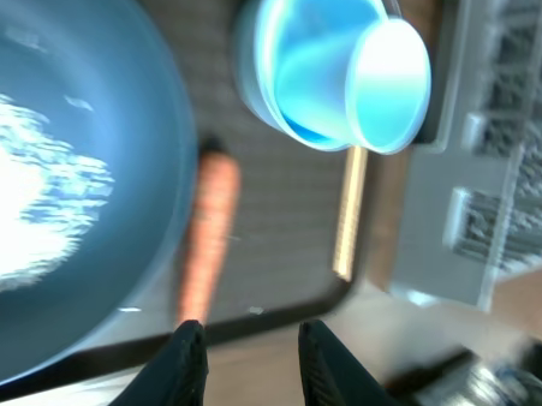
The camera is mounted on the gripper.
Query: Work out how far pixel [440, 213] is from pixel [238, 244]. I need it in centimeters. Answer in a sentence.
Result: Pixel [440, 213] and pixel [238, 244] sit about 21.3 centimeters from each other.
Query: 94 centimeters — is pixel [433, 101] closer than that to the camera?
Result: Yes.
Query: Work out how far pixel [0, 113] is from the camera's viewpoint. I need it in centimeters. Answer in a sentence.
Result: Looking through the camera, pixel [0, 113] is about 18.6 centimeters away.
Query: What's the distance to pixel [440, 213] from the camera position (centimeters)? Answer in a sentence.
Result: In this image, the depth of pixel [440, 213] is roughly 39.1 centimeters.
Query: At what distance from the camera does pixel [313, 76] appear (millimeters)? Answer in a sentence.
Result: In camera coordinates, pixel [313, 76] has a depth of 238 millimeters.
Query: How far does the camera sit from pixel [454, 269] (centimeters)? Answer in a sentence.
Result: The distance between the lens and pixel [454, 269] is 38.3 centimeters.
